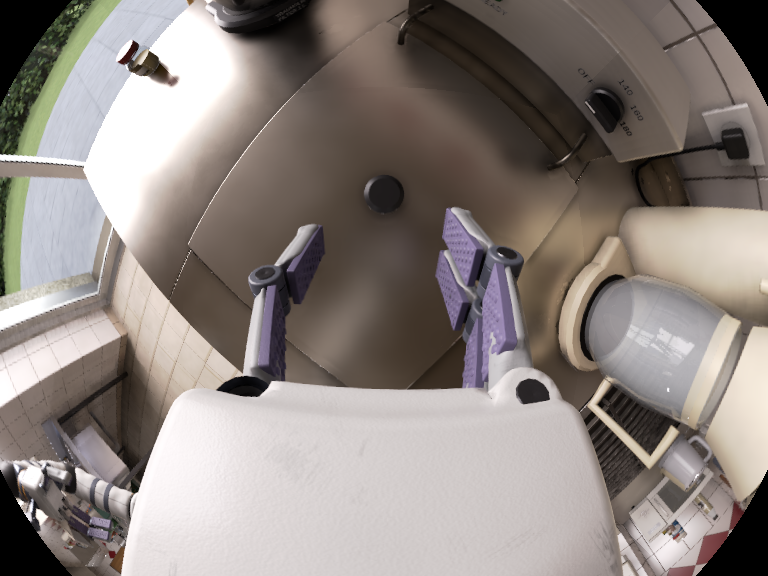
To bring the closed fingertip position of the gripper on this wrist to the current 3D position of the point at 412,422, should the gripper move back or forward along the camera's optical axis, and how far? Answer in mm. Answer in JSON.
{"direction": "back", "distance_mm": 94}

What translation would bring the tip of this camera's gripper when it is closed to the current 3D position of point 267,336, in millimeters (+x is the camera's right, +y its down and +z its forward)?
(-34, 32, -60)

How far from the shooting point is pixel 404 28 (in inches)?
6.56

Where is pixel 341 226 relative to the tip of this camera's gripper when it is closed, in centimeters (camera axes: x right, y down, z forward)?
(-4.0, -4.2, 10.9)

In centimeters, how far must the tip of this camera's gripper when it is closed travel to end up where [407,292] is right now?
12.7

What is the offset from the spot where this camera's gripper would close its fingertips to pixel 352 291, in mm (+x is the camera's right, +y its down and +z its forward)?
(-30, 21, 122)

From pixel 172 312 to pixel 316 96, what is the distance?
159.5 centimetres

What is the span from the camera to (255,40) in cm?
18.8

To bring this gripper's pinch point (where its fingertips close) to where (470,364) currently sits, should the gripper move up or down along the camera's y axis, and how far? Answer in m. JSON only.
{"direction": "down", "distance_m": 0.045}

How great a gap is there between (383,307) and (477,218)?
5.13 inches

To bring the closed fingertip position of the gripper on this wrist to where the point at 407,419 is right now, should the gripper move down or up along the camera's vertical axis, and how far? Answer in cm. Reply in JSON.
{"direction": "down", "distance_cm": 3.8}

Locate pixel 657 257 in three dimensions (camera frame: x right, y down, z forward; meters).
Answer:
(0.326, -0.036, 0.177)

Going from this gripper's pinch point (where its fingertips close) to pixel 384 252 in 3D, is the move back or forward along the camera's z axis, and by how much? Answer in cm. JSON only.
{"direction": "forward", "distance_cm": 11.5}

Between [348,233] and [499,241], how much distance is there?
153mm

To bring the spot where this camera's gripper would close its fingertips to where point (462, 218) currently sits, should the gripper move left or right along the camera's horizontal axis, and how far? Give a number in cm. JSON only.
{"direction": "right", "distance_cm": 3.8}

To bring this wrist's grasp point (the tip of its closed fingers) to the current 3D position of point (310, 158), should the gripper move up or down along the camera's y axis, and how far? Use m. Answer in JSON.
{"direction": "up", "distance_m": 0.111}

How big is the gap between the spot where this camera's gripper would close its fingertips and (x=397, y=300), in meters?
0.129

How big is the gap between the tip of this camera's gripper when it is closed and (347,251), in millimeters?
121

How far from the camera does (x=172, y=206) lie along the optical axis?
0.234m

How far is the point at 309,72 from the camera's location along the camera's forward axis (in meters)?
0.206
